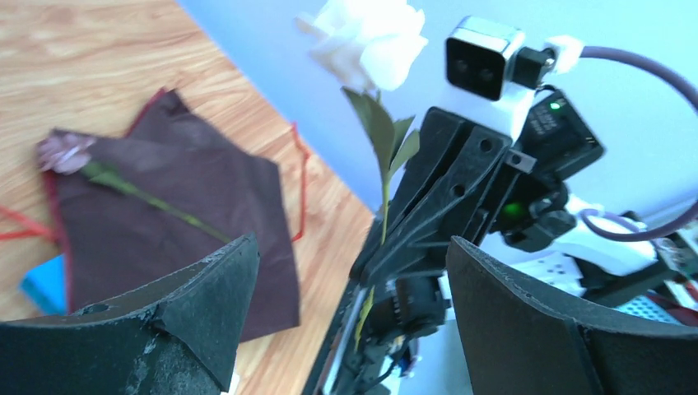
Operator: Measuring x from the photo's centre, increasing to the right, is the dusty purple rose at pixel x=64, y=155's horizontal error positive or negative?
Robot: Negative.
Operator: Taking leftward in the camera view as positive, is the sideways position of the dusty purple rose at pixel x=64, y=155 minus that of the gripper positive or negative?
Robot: Positive.
Operator: If y coordinates were measured upward from the bottom edge of the photo, which of the dusty purple rose at pixel x=64, y=155 or the white rose at pixel x=367, y=30 would have the smaller y?
Robot: The dusty purple rose.
Operator: If depth keying removed only the more distant of the dusty purple rose at pixel x=64, y=155 and the white rose at pixel x=367, y=30, would the white rose at pixel x=367, y=30 disappear from the picture?
Robot: No.
